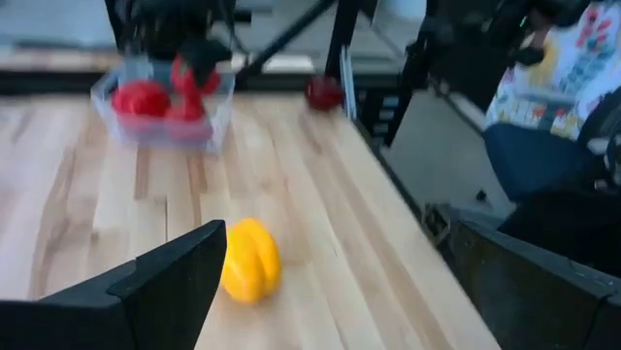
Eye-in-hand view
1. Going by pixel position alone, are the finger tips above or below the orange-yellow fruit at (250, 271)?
The finger tips appear above the orange-yellow fruit at (250, 271) in the shot.
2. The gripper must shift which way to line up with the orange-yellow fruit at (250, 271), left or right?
Left, as far as I can tell.
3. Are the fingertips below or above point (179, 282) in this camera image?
In the camera image, the fingertips are above point (179, 282).
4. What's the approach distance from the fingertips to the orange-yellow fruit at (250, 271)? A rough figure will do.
Something like 17 centimeters.
